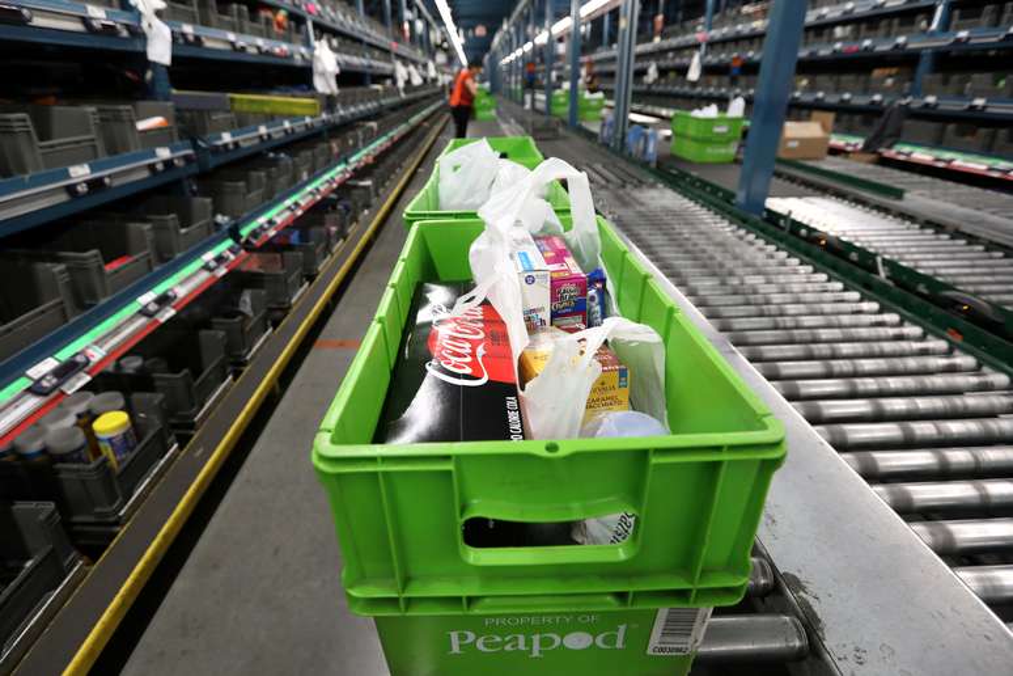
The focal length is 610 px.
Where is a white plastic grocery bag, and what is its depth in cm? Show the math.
Position in the image: (584, 370)
Opposite edges: (524, 410), (662, 345)
Size in pixels = sqrt((662 - 524)^2 + (410 - 345)^2) = 153 px
Actual size ≈ 15.6 cm
Distance = focal length * actual size / size in pixels = 610 * 15.6 / 153 = 62.2 cm
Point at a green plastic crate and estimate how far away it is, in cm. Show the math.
Position in the image: (545, 477)
Opposite edges: (317, 473), (768, 481)
Size in pixels = sqrt((768 - 317)^2 + (481 - 473)^2) = 451 px
Actual size ≈ 36.2 cm
Distance = focal length * actual size / size in pixels = 610 * 36.2 / 451 = 49.0 cm
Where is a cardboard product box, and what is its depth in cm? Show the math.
Position in the image: (601, 387)
Opposite edges: (525, 350), (628, 394)
Size in pixels = sqrt((628 - 525)^2 + (394 - 350)^2) = 112 px
Actual size ≈ 13.0 cm
Distance = focal length * actual size / size in pixels = 610 * 13.0 / 112 = 70.8 cm
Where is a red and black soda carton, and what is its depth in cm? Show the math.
Position in the image: (452, 375)
Opposite edges: (448, 440), (457, 283)
Size in pixels = sqrt((457 - 448)^2 + (440 - 283)^2) = 157 px
Actual size ≈ 18.6 cm
Distance = focal length * actual size / size in pixels = 610 * 18.6 / 157 = 72.3 cm
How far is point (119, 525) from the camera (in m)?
1.081
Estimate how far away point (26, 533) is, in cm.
94.6
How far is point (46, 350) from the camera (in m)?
0.991
